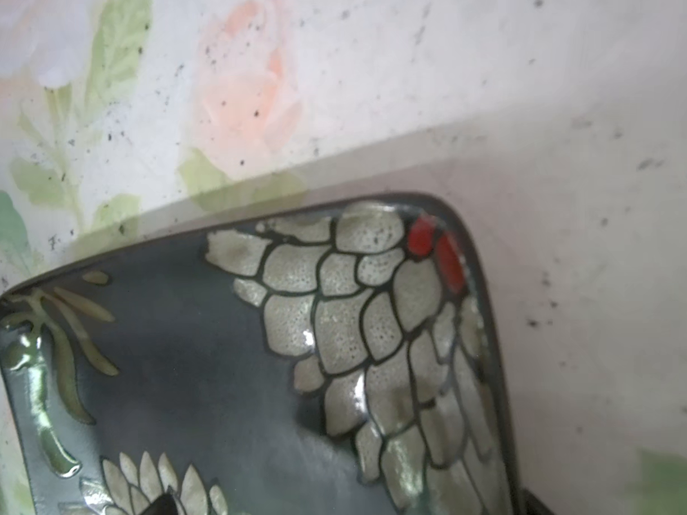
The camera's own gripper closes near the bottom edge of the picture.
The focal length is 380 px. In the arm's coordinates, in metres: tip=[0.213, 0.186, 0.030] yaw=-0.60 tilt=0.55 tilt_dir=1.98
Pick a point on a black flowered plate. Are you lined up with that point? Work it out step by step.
Black flowered plate: pixel (262, 366)
Going straight down, the gripper lands at: (361, 489)
Offset right in the image: about -0.033 m
Offset up in the image: about 0.027 m
Image right, in the arm's axes = (cos(yaw), sin(yaw)) = (cos(-0.60), sin(-0.60)) = (0.825, -0.565)
Image up, in the arm's axes = (-sin(yaw), cos(yaw)) = (0.565, 0.825)
Move = offset right * image right + offset up * image up = -0.033 * (0.825, -0.565) + 0.027 * (0.565, 0.825) = (-0.012, 0.041) m
Goal = tip + move = (0.213, 0.186) + (-0.012, 0.041) = (0.201, 0.227) m
Length of the move = sqrt((-0.012)^2 + 0.041^2) = 0.043 m
Lined up (within 0.02 m)? 0.043 >= 0.02, so no
